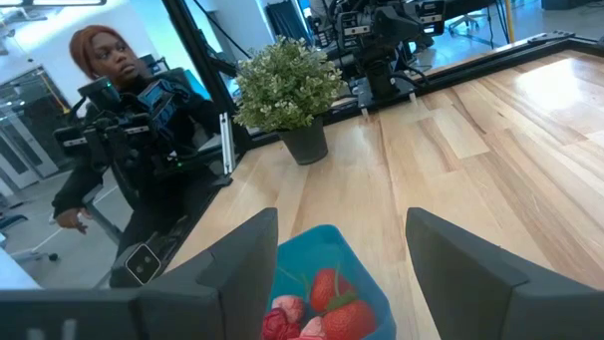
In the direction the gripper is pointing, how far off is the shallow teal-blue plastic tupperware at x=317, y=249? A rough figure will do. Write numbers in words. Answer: One hundred fifty-one millimetres.
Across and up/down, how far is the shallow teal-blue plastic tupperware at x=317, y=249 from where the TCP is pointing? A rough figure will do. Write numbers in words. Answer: Left nine millimetres and down one hundred twenty-two millimetres.
